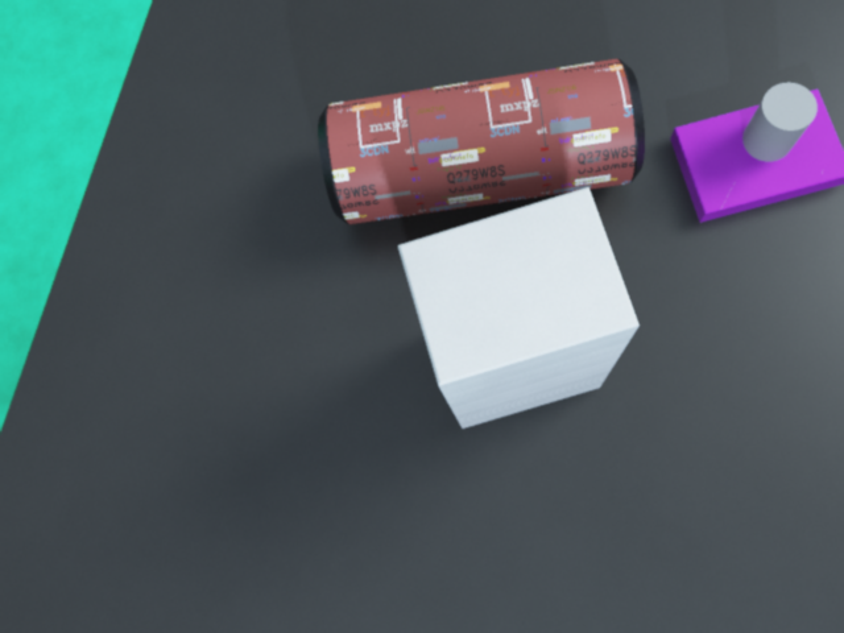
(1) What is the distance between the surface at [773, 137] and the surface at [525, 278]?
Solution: 16.0 cm
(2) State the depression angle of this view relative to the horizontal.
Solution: 75 deg
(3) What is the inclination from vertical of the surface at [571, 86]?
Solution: 74 deg
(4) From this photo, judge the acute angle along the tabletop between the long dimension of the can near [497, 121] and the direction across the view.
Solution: 6 deg
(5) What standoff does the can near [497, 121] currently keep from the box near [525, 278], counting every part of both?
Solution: 3.8 cm
